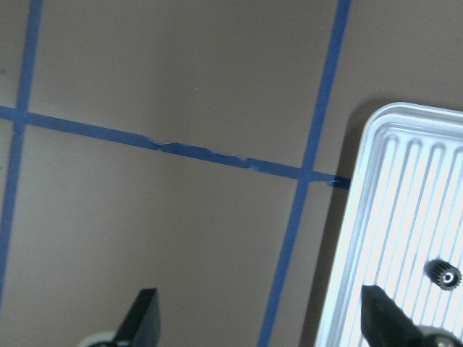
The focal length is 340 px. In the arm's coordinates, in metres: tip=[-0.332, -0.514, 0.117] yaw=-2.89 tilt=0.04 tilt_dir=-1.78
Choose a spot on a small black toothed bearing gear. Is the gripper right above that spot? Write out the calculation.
Small black toothed bearing gear: pixel (441, 272)
Where the gripper would land: (244, 230)
Error right in the image ≈ 0.163 m
Error up in the image ≈ -0.039 m
Image right, in the arm's axes = (cos(yaw), sin(yaw)) = (cos(-2.89), sin(-2.89)) = (-0.969, -0.249)
Image up, in the arm's axes = (-sin(yaw), cos(yaw)) = (0.249, -0.969)
Move = error right × image right + error up × image up = 0.163 × (-0.969, -0.249) + (-0.039) × (0.249, -0.969) = (-0.168, -0.003) m
Goal = tip + move = (-0.332, -0.514) + (-0.168, -0.003) = (-0.500, -0.517) m
Length of the move = √((-0.168)² + (-0.003)²) = 0.168 m
Lined up (within 0.02 m)? 0.168 ≥ 0.02, so no
